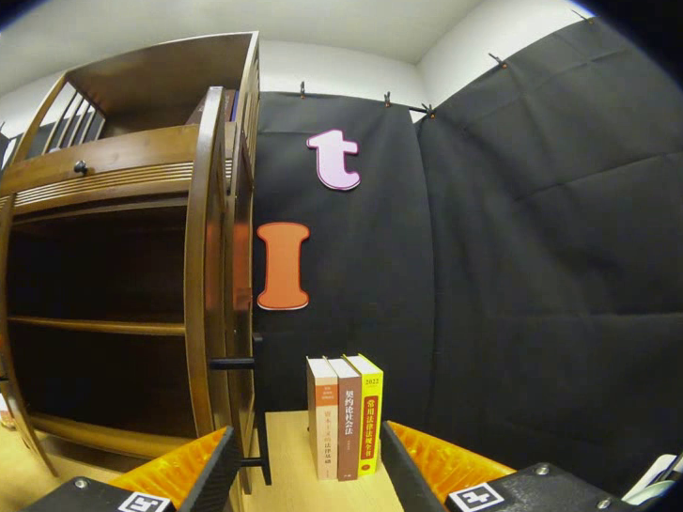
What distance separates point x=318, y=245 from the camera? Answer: 104.5 centimeters.
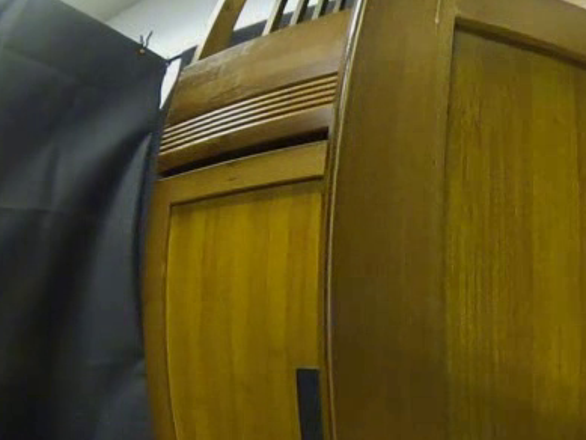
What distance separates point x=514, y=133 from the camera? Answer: 17.5 centimeters.
